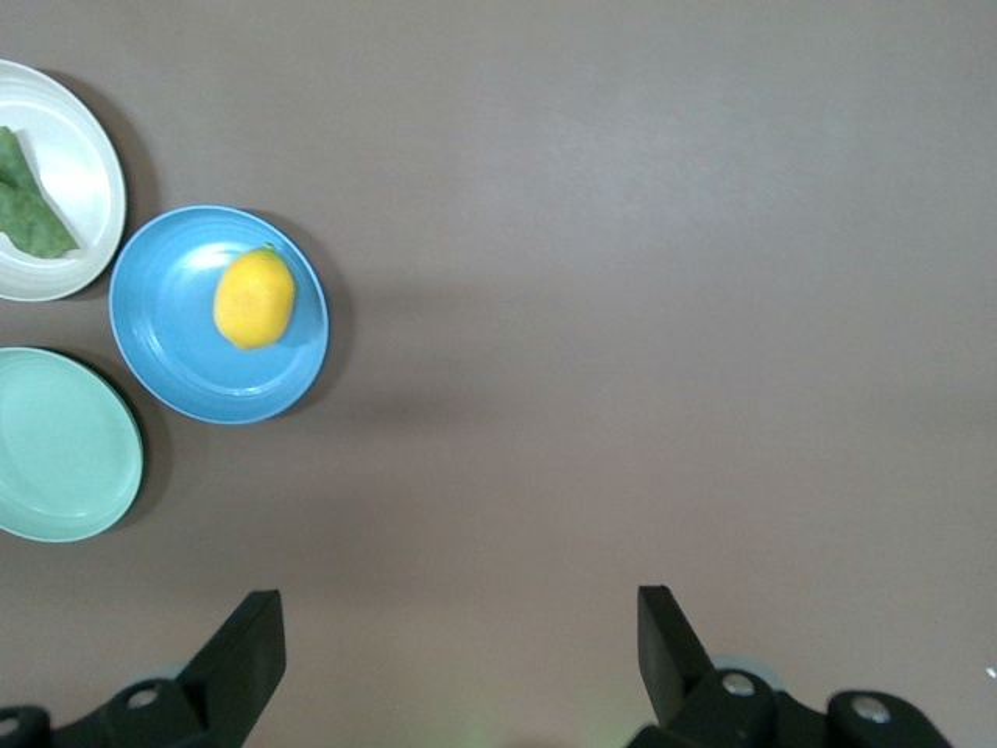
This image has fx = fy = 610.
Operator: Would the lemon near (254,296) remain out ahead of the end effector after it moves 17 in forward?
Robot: no
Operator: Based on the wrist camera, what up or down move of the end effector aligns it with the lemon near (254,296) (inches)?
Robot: up 3.4 in
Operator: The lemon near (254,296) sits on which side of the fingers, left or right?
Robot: left
